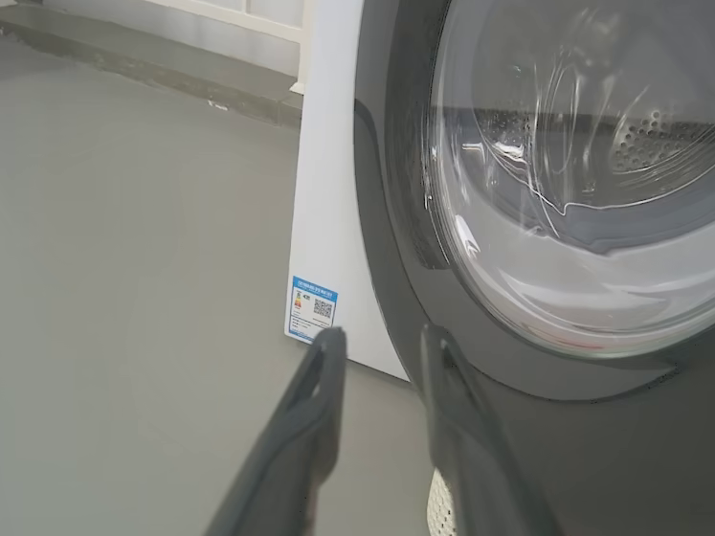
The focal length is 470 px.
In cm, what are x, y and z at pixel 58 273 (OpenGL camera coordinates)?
(-42.6, -0.8, -68.5)

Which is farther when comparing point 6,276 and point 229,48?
point 229,48

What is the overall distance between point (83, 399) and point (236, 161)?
63.2 cm

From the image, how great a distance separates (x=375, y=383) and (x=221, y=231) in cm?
39.5

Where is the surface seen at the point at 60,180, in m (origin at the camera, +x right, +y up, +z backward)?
(-0.522, 0.154, -0.851)

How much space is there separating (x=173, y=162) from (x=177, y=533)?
2.424ft

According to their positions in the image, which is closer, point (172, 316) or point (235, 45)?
point (172, 316)

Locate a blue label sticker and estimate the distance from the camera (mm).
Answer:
(311, 307), 645 mm

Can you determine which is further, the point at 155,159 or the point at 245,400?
the point at 155,159

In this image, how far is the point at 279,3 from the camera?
3.982 ft

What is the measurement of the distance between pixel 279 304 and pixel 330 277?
0.160 meters

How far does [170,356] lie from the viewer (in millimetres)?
620

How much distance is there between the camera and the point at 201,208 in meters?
0.880

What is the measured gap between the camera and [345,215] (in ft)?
1.827

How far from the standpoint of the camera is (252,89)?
122.4 cm

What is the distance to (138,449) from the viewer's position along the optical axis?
51.7 centimetres

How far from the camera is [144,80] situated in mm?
1262

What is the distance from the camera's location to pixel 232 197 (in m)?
0.928
